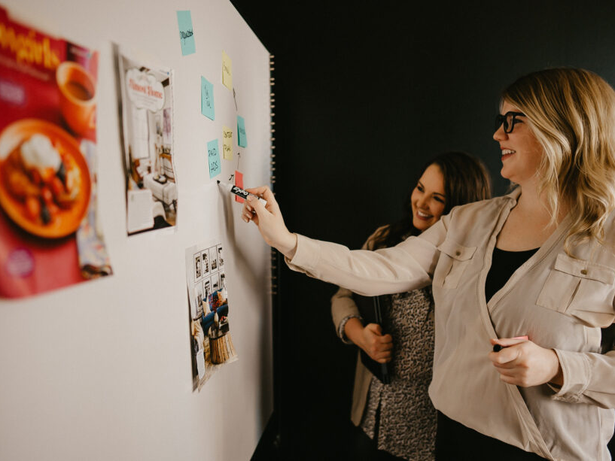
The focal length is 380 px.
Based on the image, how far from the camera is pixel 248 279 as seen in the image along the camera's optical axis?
1412 mm

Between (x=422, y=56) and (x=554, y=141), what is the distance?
989mm

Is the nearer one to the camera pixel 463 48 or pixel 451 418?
pixel 451 418

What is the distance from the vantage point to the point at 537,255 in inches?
38.0

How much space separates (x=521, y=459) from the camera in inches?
37.8

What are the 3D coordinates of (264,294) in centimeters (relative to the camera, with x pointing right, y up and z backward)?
(-19, -29, -168)

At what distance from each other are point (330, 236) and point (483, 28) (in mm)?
1174

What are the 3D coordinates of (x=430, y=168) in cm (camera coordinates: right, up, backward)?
(48, 25, -148)

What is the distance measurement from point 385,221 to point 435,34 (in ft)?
2.92

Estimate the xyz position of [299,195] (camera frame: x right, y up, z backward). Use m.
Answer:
(-0.04, 0.18, -1.88)

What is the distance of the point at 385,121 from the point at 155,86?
1.28m

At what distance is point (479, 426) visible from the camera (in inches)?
39.3

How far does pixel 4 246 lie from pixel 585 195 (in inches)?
45.2

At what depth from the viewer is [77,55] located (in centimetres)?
52

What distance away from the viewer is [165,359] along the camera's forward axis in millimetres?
801

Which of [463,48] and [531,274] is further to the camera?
[463,48]

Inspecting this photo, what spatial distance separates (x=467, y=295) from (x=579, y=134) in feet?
1.63

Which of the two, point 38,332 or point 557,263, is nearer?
point 38,332

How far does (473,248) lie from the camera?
3.63 ft

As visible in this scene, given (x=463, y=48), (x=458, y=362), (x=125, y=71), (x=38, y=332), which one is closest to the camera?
(x=38, y=332)

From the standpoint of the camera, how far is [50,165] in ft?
1.59

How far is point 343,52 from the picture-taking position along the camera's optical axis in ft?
5.84

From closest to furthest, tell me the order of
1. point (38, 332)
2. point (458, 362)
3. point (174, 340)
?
point (38, 332), point (174, 340), point (458, 362)
